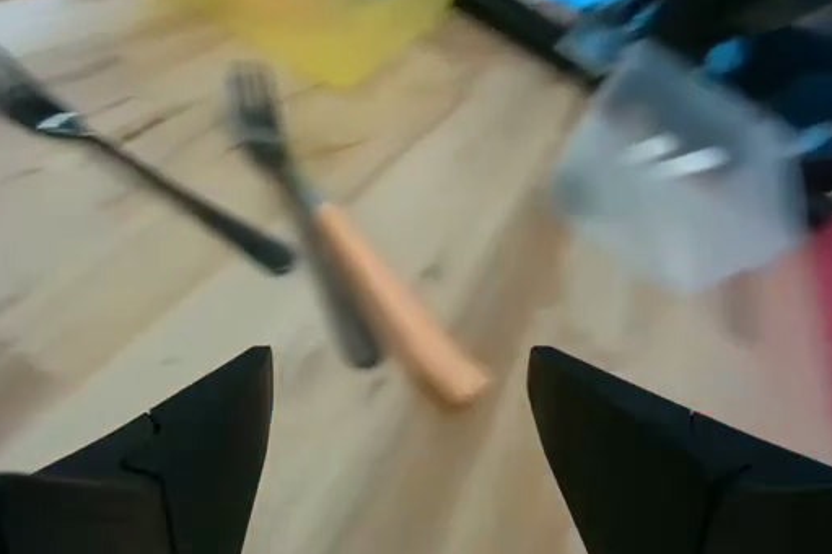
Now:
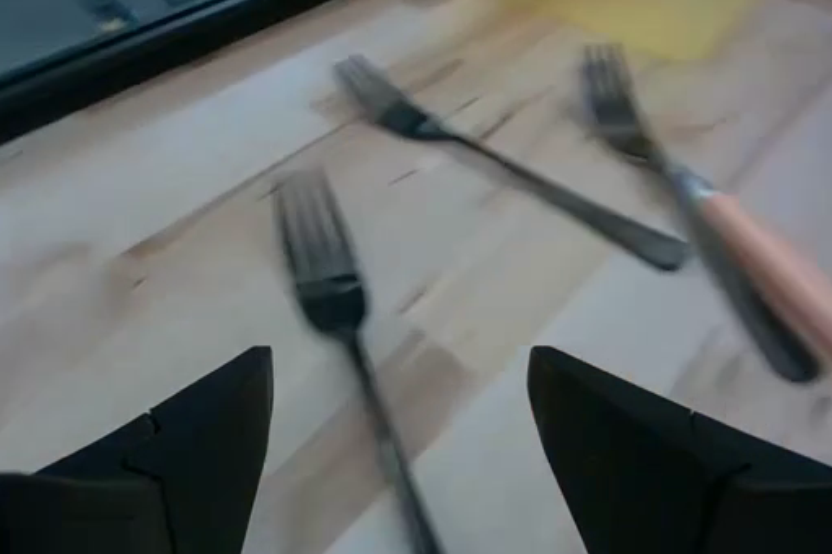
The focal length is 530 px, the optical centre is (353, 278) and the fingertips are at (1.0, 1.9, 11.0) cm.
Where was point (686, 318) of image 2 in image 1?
[282, 317]
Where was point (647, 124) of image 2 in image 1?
[287, 140]
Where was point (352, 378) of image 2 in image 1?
out of view
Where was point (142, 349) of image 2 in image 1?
out of view
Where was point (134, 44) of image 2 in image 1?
out of view
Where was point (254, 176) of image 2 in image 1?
out of view
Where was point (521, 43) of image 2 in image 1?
[190, 48]
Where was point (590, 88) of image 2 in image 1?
[238, 100]
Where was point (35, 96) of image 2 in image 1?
out of view
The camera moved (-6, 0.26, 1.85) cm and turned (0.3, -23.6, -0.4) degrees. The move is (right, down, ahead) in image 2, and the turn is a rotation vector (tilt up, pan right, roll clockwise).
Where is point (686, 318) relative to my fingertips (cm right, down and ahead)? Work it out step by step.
In image 1: (282, 317)
Lens distortion: small
Without the rotation = (282, 317) rotated by (-0.3, 23.6, 0.4) degrees = (504, 321)
Shift in x = 504 - 686 = -182 px
Pixels from centre = 504 - 353 = 151 px
Depth = (focal length · move right - pixels from centre · move ahead) / shift = (530 · (-6) - 151 · 1.85) / (-182) = (-3180 - 279.35) / (-182) = -3459.35 / (-182) = 19.0 cm
Right of the camera ≈ 12.1 cm
Down from the camera ≈ 1.4 cm
From the fingertips = (right, down, depth) - fingertips = (12.1, 1.4, 19.0) - (1.0, 1.9, 11.0) = (11.1, -0.5, 8.0) cm
Between the fingers? no
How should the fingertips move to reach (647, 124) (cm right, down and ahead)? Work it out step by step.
In image 1: (287, 140)
Lens distortion: small
Without the rotation = (287, 140) rotated by (-0.3, 23.6, 0.4) degrees = (511, 138)
Shift in x = 511 - 647 = -136 px
Pixels from centre = 511 - 353 = 158 px
Depth = (focal length · move right - pixels from centre · move ahead) / shift = (530 · (-6) - 158 · 1.85) / (-136) = (-3180 - 292.3) / (-136) = -3472.3 / (-136) = 25.5 cm
Right of the camera ≈ 14.3 cm
Down from the camera ≈ -7.5 cm
From the fingertips = (right, down, depth) - fingertips = (14.3, -7.5, 25.5) - (1.0, 1.9, 11.0) = (13.3, -9.4, 14.5) cm
Between the fingers? no
